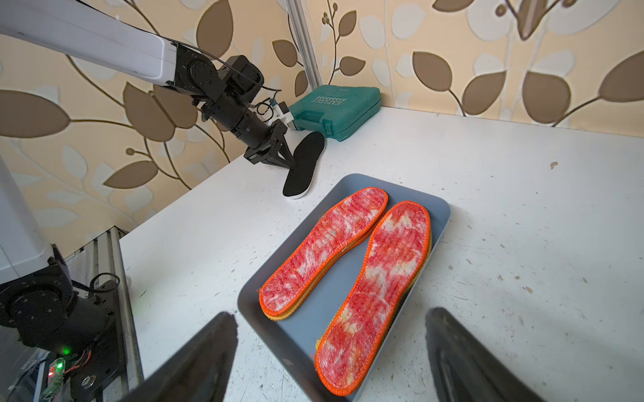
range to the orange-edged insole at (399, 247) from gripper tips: 0.22 meters.
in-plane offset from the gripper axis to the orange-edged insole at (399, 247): Right: 0.09 meters, then down: 0.10 meters.
